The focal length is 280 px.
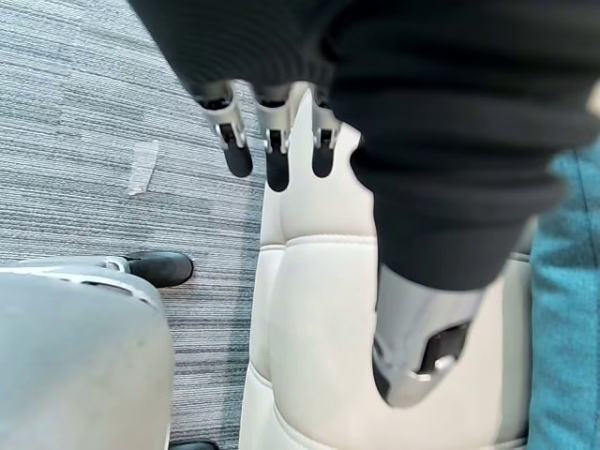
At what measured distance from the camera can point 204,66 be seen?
75 millimetres

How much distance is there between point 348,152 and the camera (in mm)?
288

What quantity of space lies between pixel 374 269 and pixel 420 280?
19.6 cm

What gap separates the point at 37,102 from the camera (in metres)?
0.515

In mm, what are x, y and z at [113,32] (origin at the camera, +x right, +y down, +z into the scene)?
(-392, -405, 572)

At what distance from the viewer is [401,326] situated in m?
0.072

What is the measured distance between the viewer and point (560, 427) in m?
0.253

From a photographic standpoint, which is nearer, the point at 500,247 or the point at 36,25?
the point at 500,247

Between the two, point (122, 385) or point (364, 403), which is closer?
point (122, 385)

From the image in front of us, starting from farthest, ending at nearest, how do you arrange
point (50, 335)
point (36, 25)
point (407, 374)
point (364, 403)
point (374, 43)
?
1. point (36, 25)
2. point (364, 403)
3. point (50, 335)
4. point (407, 374)
5. point (374, 43)

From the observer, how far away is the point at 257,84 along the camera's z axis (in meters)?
0.078

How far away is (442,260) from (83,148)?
0.669m

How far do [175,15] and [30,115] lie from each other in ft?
2.198

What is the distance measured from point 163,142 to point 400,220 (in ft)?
2.069

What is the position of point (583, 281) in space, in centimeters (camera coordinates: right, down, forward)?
(25.1, 4.4, 26.0)

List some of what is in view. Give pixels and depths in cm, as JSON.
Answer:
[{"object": "blue cushion", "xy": [566, 310], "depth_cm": 26.5}]

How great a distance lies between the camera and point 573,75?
4.5cm

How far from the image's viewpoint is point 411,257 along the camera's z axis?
2.49 inches
